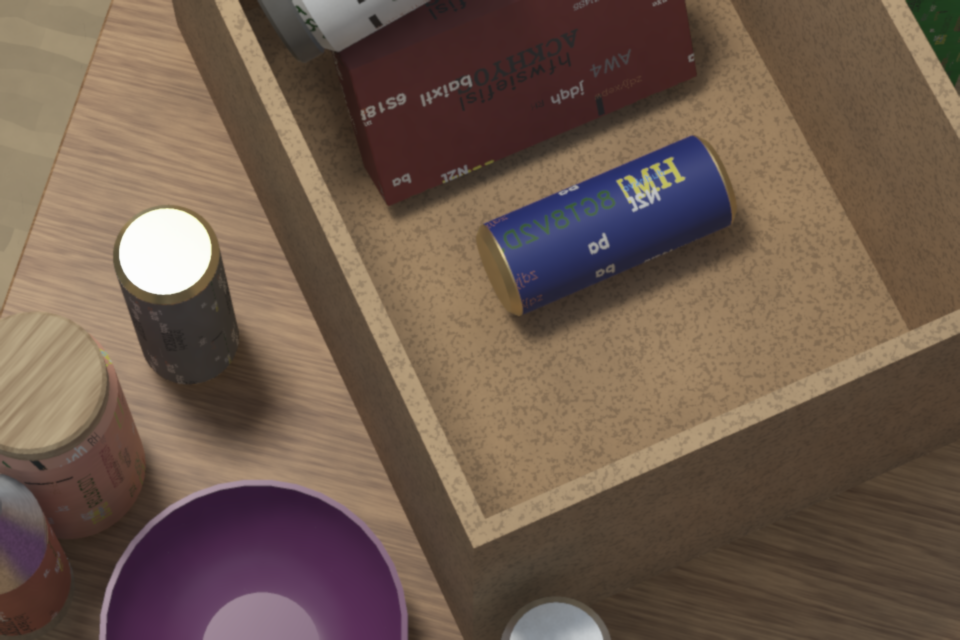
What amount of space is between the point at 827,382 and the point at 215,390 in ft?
1.238

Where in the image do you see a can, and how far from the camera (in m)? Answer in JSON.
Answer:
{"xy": [606, 224], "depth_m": 1.456}

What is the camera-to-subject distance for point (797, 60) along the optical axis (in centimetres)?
148.4

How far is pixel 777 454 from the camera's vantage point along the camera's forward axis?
132.0cm

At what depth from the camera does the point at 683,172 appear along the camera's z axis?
1.465 m

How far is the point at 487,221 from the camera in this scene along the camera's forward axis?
59.54 inches

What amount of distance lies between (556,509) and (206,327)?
261 millimetres

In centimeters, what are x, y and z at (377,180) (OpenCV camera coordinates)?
(-5.6, -7.6, 149.3)

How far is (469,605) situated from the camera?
1341mm

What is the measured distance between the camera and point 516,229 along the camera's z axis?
1.455m

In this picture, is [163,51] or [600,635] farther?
[163,51]

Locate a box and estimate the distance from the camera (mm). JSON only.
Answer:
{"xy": [500, 79], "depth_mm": 1471}

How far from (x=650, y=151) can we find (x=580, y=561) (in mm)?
285

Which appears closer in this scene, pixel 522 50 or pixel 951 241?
pixel 951 241

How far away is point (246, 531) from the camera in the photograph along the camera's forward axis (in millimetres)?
1433

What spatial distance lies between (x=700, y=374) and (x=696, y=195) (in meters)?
0.097

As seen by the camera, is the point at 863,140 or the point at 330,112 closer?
the point at 863,140

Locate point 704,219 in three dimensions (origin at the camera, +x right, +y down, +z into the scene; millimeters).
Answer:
(120, -54, 1471)

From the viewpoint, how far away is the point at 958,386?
135.9 cm
